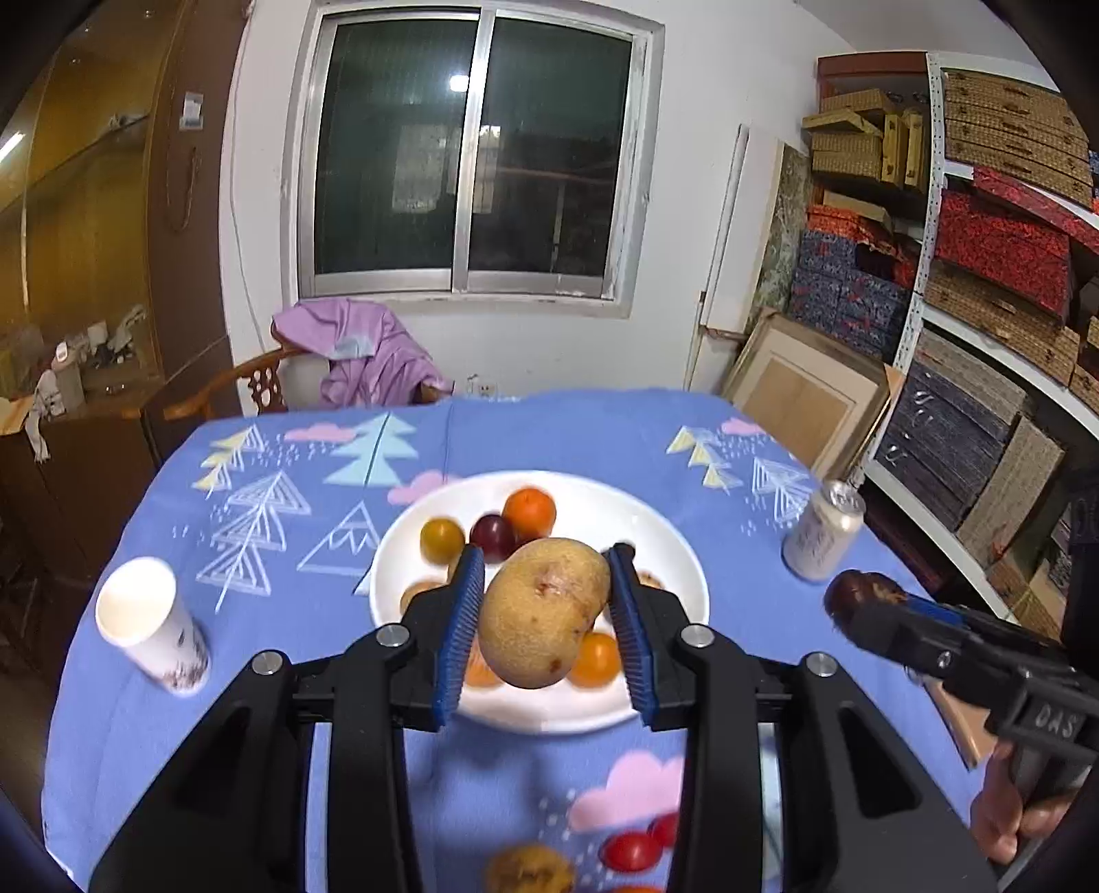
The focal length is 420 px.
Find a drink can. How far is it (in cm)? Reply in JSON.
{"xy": [820, 538], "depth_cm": 33.5}
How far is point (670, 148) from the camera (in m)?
1.10
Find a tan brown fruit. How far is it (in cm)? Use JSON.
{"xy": [543, 612], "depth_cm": 9.5}
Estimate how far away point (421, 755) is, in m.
0.20
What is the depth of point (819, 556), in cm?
34.0
